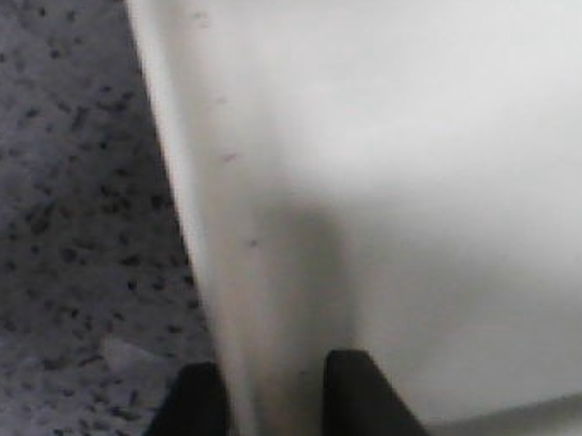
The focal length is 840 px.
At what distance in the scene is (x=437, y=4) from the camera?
125mm

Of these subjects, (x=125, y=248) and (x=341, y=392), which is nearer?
(x=341, y=392)

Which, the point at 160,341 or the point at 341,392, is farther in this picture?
the point at 160,341

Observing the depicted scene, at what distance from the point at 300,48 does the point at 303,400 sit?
53mm

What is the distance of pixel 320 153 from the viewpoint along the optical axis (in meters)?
0.127

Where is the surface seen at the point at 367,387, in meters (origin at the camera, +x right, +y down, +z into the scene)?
(0.009, 0.021, 0.105)

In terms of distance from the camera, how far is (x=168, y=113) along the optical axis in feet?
0.408

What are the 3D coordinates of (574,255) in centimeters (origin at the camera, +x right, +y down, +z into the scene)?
(4.4, 0.6, 13.3)

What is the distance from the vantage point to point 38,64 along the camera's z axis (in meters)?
0.127

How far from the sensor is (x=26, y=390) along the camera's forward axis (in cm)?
13.9

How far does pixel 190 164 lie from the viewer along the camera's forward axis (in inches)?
4.90

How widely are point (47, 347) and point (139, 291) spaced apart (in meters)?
0.018

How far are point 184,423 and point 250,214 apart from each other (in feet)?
0.130

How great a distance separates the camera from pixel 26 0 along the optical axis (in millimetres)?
124

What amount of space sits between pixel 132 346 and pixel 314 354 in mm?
31

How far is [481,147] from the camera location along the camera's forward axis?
0.424ft

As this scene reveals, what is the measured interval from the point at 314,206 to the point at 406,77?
0.93 inches

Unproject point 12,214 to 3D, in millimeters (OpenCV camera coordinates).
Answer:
(-44, 0, 132)

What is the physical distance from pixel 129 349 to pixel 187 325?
0.41 inches

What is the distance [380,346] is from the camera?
0.131 metres
